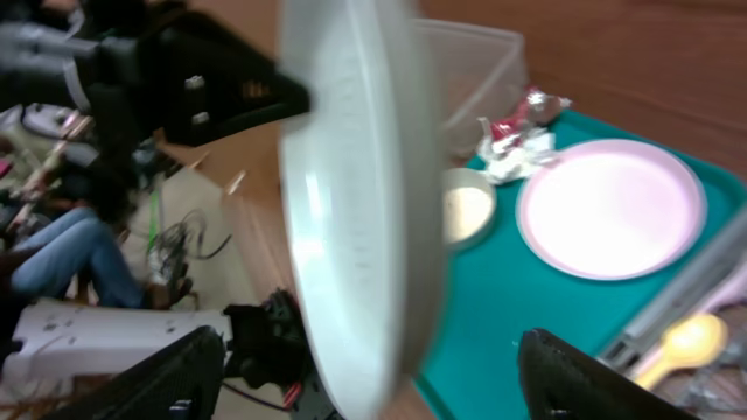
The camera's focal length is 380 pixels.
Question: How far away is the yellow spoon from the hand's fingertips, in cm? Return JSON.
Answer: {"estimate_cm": 36.2}

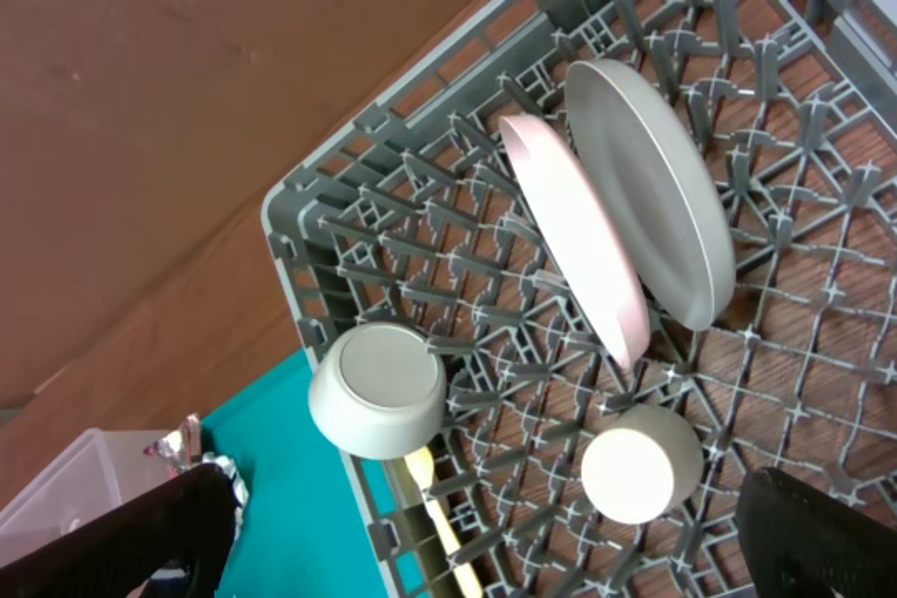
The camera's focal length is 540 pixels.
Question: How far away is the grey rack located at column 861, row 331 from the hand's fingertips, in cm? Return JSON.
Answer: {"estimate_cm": 37.6}

